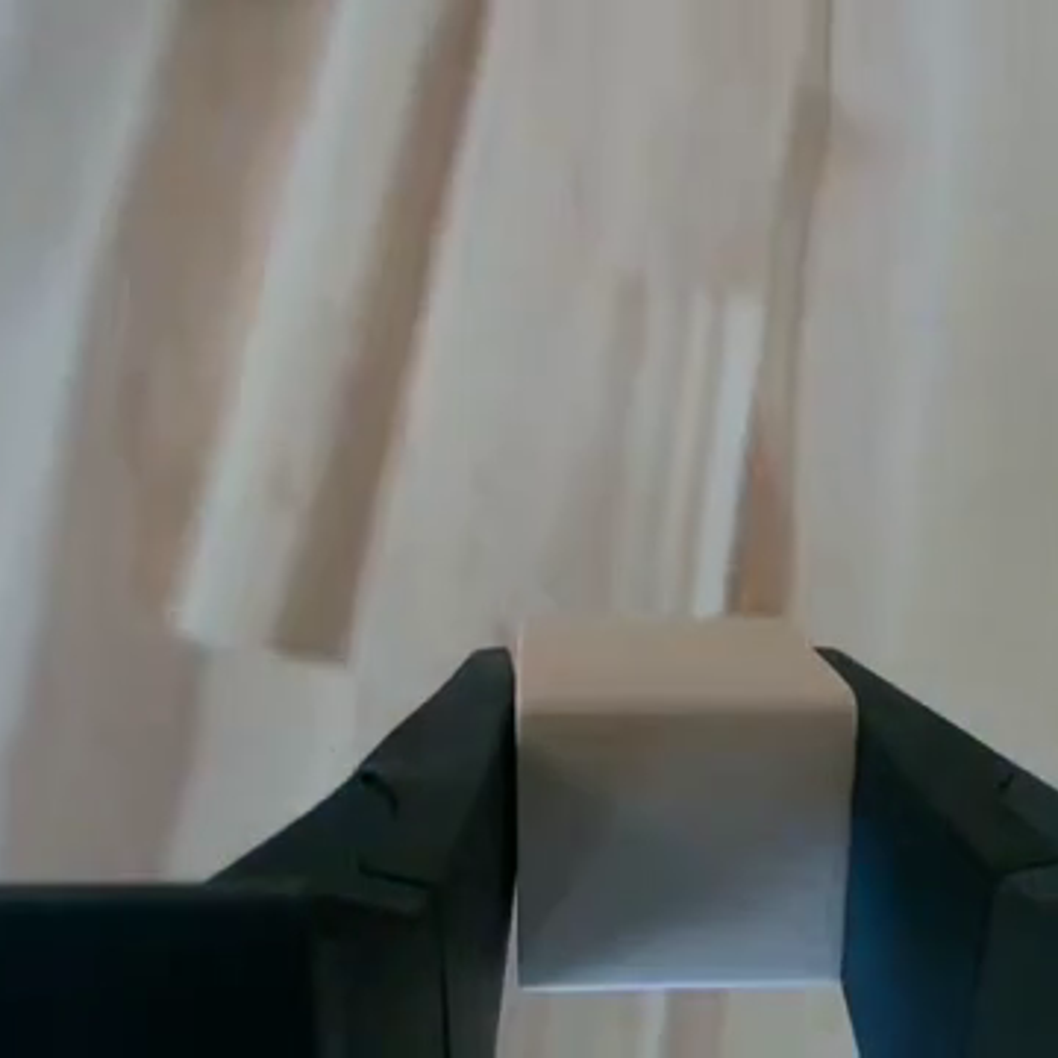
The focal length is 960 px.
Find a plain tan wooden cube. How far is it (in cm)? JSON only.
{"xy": [683, 718], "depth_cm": 8.4}
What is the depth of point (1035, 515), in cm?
24.4
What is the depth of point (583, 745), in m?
0.083
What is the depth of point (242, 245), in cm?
25.3
